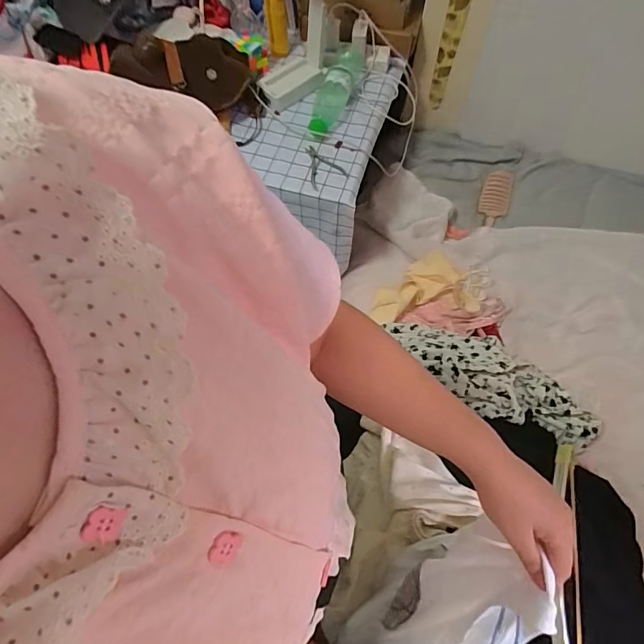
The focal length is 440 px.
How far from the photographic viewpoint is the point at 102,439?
0.181 m

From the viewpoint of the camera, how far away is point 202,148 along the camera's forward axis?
0.223 meters

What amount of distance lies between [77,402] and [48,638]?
8.0cm

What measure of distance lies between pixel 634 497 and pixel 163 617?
0.939 m

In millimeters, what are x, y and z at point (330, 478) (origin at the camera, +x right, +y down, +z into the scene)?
(5, 96, 268)

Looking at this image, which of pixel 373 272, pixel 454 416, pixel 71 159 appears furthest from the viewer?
pixel 373 272

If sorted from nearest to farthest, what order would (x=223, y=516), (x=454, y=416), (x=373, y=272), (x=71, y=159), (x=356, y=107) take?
1. (x=71, y=159)
2. (x=223, y=516)
3. (x=454, y=416)
4. (x=356, y=107)
5. (x=373, y=272)

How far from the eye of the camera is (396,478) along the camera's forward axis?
2.278 ft

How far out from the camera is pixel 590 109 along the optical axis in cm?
112.3

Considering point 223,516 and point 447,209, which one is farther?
point 447,209

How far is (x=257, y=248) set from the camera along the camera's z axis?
0.245 meters

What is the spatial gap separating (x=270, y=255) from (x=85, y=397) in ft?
0.398

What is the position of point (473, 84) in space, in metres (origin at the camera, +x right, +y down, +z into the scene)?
(0.427, -0.671, 1.235)

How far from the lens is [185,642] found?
20.0 cm

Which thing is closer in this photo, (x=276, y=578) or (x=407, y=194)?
(x=276, y=578)

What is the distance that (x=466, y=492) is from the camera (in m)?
0.689

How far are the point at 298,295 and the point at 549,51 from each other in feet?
3.651

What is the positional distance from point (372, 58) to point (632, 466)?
0.981 metres

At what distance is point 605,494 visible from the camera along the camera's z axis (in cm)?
80.6

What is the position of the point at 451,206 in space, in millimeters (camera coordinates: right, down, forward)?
(316, -283, 1072)

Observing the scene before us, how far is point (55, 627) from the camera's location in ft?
0.495

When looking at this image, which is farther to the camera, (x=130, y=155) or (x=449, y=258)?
(x=449, y=258)

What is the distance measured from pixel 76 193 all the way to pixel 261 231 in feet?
0.318
